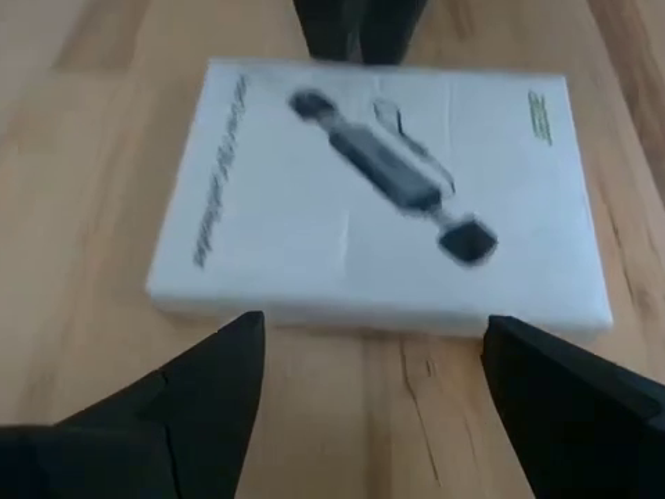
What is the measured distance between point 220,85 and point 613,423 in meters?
0.13

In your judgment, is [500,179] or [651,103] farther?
[651,103]

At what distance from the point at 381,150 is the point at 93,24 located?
0.458 feet

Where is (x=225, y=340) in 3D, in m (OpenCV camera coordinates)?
(-0.021, 0.017, 0.086)

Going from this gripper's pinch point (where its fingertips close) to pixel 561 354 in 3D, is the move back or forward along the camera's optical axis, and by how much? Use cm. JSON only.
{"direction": "back", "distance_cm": 3.0}

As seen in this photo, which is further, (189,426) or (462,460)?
(462,460)

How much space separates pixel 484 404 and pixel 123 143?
0.14 m

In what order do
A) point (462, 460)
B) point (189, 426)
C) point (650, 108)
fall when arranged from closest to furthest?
point (189, 426) → point (462, 460) → point (650, 108)

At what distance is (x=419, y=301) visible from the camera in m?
0.11

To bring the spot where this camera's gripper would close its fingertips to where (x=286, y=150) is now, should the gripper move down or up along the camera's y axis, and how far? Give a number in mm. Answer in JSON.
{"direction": "up", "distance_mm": 48}

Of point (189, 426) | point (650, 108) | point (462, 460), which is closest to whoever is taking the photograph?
point (189, 426)

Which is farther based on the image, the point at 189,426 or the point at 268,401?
the point at 268,401

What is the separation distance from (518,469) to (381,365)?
41 millimetres

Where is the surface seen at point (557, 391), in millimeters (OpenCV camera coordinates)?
(38, 24, 74)

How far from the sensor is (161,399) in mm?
63

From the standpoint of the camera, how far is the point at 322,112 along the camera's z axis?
0.447 ft

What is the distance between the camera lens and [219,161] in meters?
0.13

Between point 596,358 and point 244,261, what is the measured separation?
8.0cm

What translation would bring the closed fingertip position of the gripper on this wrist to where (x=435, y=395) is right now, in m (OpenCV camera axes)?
(0.016, 0.019, 0.006)

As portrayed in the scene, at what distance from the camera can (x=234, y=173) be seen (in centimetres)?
12.7

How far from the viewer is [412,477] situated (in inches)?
4.20

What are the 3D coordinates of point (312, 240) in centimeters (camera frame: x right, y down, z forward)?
(-0.5, -0.2, 11.8)

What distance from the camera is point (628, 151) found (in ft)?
0.49

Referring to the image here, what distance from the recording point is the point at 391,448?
0.360 feet

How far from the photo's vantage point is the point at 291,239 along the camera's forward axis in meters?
0.12

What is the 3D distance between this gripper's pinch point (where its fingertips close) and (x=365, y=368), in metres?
0.02

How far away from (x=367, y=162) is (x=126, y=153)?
0.08 m
